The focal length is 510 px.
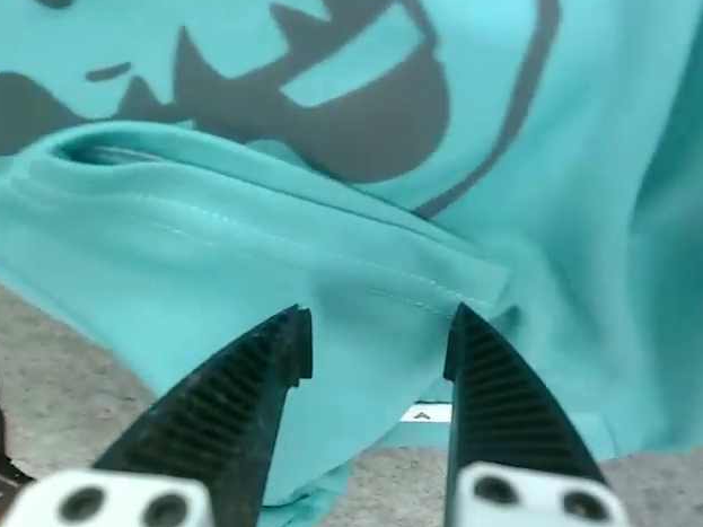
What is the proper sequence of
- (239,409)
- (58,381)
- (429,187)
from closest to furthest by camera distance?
(239,409)
(429,187)
(58,381)

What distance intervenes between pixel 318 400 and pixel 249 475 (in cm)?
5.6

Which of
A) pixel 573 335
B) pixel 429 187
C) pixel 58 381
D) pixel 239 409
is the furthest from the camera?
pixel 58 381

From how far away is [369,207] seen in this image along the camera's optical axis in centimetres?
11.8

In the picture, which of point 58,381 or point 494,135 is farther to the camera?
point 58,381

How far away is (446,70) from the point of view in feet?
0.33

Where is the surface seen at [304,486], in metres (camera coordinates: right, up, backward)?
(-0.015, -0.070, -0.162)

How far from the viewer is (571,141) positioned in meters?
0.11

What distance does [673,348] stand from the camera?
13.8 centimetres

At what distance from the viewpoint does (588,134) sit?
110mm

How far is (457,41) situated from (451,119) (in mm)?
16

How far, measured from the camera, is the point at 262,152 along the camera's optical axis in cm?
11.5

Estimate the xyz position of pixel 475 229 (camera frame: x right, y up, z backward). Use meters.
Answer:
(0.030, 0.008, -0.123)

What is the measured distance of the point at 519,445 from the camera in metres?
0.09

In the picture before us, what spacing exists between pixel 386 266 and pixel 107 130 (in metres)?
0.07

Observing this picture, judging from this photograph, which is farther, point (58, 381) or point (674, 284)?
point (58, 381)

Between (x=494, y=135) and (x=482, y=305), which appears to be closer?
(x=494, y=135)

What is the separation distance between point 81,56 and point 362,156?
6.3 centimetres

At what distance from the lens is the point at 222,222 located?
0.389 ft

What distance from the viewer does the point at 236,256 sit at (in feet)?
0.40

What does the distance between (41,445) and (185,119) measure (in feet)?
0.54

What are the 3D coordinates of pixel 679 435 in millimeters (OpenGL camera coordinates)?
(94, -49, -150)

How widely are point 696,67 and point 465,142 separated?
0.04 meters
